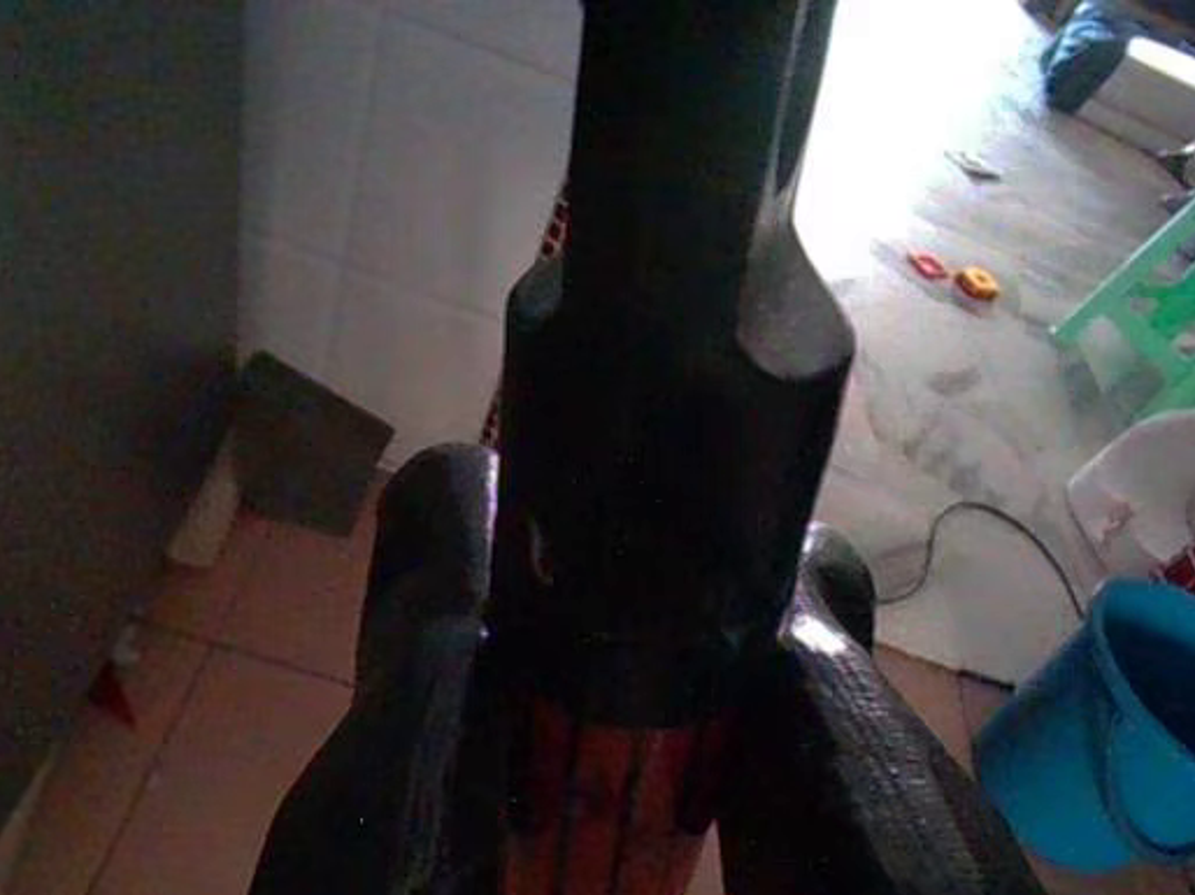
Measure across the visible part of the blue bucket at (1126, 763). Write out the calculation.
Actual size ≈ 28.0 cm
Endpoints: (1126, 580), (1126, 865)
Size in the image = 865 - 580 = 285 px
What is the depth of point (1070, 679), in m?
0.908
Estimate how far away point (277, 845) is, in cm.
6.6
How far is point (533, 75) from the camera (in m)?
0.719
